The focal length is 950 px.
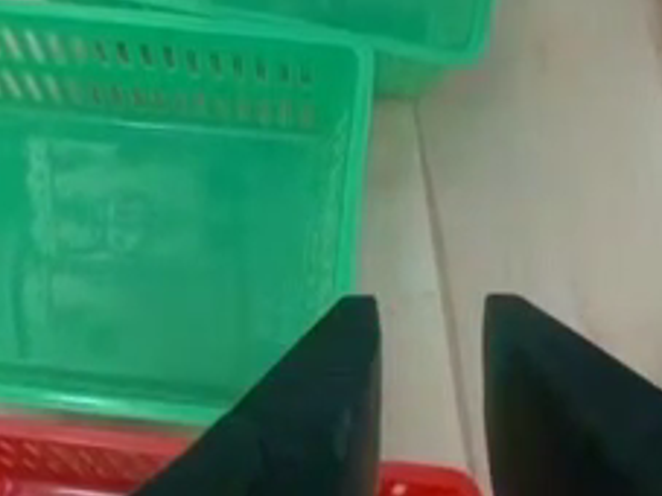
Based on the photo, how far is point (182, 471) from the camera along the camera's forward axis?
66mm

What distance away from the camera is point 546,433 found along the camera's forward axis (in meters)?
0.081

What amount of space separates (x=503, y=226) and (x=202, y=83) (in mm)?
111

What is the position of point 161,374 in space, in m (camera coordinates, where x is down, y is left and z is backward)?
(0.039, 0.053, -0.304)

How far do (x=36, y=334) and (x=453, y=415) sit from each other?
0.443ft

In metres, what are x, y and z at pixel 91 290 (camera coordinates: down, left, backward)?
(0.013, 0.077, -0.310)

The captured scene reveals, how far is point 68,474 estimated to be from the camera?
0.922 ft

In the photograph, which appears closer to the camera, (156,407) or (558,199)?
(156,407)

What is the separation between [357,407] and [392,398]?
23.1 cm

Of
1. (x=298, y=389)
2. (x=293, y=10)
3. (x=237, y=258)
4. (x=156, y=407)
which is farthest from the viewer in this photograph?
(x=293, y=10)

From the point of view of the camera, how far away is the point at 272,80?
0.294m

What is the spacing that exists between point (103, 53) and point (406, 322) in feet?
0.423

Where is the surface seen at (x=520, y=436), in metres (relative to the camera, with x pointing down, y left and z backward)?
(0.017, -0.018, -0.089)

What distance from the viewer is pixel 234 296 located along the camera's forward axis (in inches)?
12.21

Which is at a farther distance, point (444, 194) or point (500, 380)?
point (444, 194)

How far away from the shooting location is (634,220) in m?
0.319

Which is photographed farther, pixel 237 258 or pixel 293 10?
pixel 293 10

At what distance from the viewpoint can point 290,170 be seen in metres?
0.321

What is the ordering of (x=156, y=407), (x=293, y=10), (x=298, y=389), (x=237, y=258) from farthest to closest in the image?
(x=293, y=10), (x=237, y=258), (x=156, y=407), (x=298, y=389)

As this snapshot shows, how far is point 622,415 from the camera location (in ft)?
0.247

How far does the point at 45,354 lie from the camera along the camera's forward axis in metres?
0.305

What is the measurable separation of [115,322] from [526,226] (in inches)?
5.48

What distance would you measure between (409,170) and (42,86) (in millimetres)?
127
